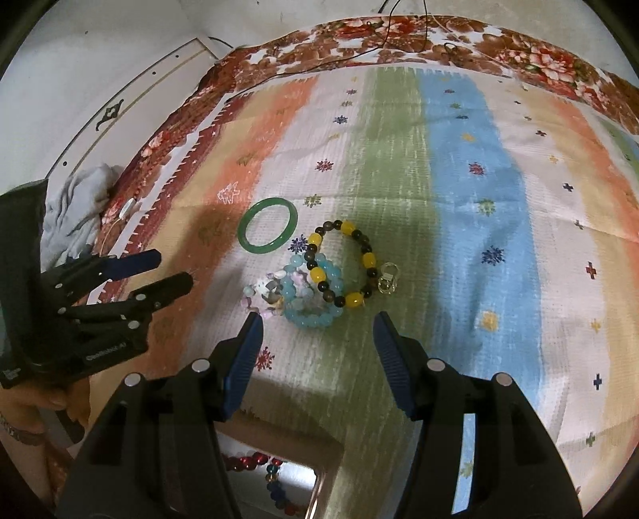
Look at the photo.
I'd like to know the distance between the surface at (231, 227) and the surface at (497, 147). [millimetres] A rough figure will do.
~364 millimetres
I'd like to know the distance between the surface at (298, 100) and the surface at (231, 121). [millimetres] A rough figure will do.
~160 millimetres
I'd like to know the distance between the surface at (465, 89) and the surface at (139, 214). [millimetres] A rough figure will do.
~681 millimetres
